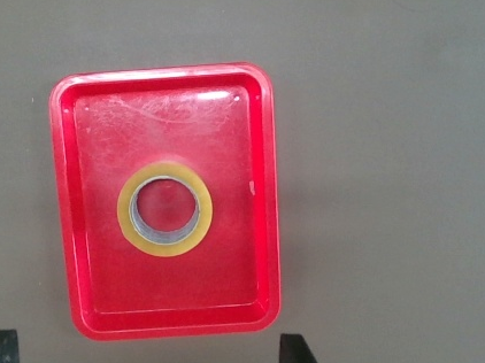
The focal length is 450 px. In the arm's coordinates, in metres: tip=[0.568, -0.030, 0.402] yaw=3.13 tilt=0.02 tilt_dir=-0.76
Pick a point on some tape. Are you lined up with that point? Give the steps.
Tape: at (164, 208)
Going straight down, the gripper lands at: (175, 195)
Gap right in the picture: about -0.013 m
Gap up in the picture: about -0.017 m
Picture right, in the arm's axes = (cos(yaw), sin(yaw)) = (cos(3.13), sin(3.13)) = (-1.000, 0.012)
Picture up, in the arm's axes = (-sin(yaw), cos(yaw)) = (-0.012, -1.000)
Move = gap right * picture right + gap up * picture up = -0.013 * (-1.000, 0.012) + (-0.017) * (-0.012, -1.000) = (0.013, 0.017) m
Goal = tip + move = (0.568, -0.030) + (0.013, 0.017) = (0.581, -0.013) m
Distance to move = sqrt(0.013^2 + 0.017^2) = 0.021 m
Lined up (within 0.02 m)? 0.021 >= 0.02, so no
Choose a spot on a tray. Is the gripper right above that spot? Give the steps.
Tray: at (77, 285)
Going straight down, the gripper lands at: (175, 195)
Gap right in the picture: about -0.125 m
Gap up in the picture: about -0.111 m
Picture right, in the arm's axes = (cos(yaw), sin(yaw)) = (cos(3.13), sin(3.13)) = (-1.000, 0.012)
Picture up, in the arm's axes = (-sin(yaw), cos(yaw)) = (-0.012, -1.000)
Move = gap right * picture right + gap up * picture up = -0.125 * (-1.000, 0.012) + (-0.111) * (-0.012, -1.000) = (0.126, 0.110) m
Goal = tip + move = (0.568, -0.030) + (0.126, 0.110) = (0.694, 0.080) m
Distance to move = sqrt(0.126^2 + 0.110^2) = 0.167 m
Lined up (within 0.02 m)? 0.167 >= 0.02, so no
